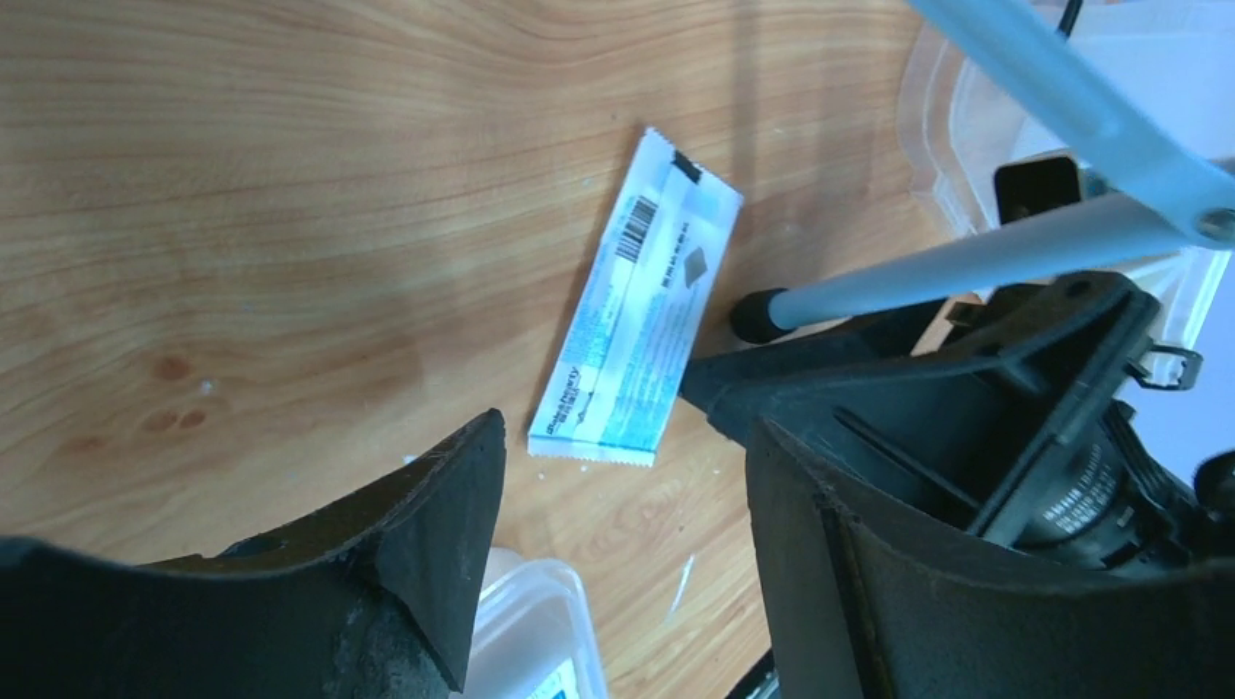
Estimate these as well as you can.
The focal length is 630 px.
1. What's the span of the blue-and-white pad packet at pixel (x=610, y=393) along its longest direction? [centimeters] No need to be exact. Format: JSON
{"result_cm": 10}
